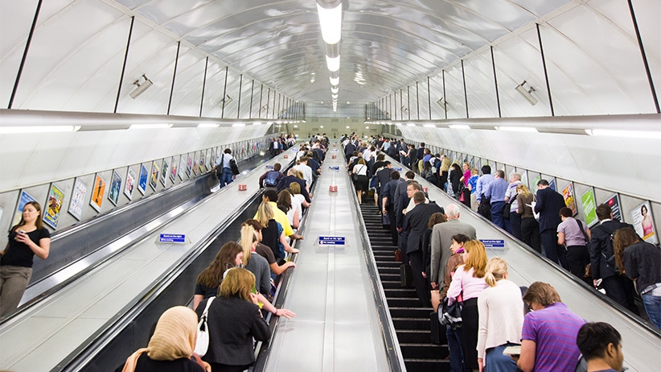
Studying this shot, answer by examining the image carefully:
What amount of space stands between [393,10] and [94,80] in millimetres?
7202

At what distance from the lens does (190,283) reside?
6223 millimetres

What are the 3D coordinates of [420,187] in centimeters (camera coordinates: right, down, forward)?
(177, 2, 712)

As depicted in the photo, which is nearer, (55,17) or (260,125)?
(55,17)

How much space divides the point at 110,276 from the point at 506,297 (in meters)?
5.60

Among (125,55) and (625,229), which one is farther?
(125,55)

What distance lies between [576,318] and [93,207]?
11727 mm

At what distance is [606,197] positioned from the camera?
8320 mm

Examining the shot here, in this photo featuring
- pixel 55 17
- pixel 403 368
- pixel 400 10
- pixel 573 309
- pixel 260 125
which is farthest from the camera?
pixel 260 125

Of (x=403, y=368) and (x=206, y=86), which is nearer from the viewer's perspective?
(x=403, y=368)

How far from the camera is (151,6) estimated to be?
643 cm

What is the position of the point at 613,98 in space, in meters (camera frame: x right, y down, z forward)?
(5.20, -1.60, 6.60)

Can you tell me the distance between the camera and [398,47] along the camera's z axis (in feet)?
43.5

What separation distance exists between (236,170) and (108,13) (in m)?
10.2

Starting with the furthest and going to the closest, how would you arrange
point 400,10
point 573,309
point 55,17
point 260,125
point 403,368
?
1. point 260,125
2. point 400,10
3. point 55,17
4. point 573,309
5. point 403,368

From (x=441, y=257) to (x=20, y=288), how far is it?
591 cm

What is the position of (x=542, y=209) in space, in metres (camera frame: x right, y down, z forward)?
(4.38, 0.49, 7.44)

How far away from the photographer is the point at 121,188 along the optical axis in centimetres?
1193

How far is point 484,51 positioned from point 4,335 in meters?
10.8

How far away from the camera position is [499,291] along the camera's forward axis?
11.1ft

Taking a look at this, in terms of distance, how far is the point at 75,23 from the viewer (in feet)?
19.0

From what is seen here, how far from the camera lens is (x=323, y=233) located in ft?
26.3

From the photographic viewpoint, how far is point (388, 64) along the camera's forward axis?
17047mm
